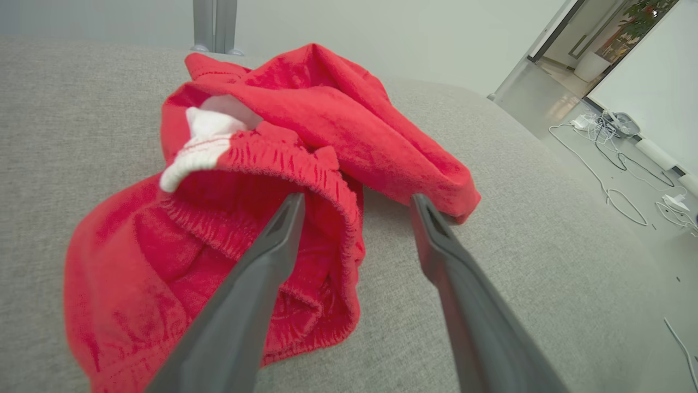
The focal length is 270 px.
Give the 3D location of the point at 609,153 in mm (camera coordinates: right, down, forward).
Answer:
(1848, -221, 1833)

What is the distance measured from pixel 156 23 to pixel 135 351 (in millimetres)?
597

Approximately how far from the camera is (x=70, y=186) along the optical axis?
136 millimetres

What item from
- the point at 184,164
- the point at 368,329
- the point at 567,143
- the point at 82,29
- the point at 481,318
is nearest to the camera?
the point at 481,318

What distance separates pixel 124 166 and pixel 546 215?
1.328ft

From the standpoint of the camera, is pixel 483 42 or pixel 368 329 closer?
pixel 368 329

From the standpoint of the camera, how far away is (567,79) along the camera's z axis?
3.169 metres

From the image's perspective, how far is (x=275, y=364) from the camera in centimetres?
12.1

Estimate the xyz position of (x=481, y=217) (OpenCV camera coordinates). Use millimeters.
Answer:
(127, 32, 256)

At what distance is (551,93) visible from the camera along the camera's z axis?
250.5 centimetres

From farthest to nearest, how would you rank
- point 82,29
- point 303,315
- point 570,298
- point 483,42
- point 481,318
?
point 483,42 → point 82,29 → point 570,298 → point 303,315 → point 481,318

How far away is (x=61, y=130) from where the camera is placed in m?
0.155

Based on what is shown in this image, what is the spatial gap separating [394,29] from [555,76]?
3.516 metres

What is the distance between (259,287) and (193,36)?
0.614m

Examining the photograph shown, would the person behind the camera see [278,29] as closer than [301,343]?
No

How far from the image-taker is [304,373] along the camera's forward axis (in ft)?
0.406

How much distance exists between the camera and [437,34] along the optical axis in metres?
0.730

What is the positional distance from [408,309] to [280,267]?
0.118 meters

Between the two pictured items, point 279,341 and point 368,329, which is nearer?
point 279,341

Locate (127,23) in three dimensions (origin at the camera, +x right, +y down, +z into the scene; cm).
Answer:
(-39.8, -28.8, 45.2)

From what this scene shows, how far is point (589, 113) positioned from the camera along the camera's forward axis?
2385 millimetres

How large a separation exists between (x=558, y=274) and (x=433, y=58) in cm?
71.0

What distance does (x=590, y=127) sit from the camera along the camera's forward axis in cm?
203.8
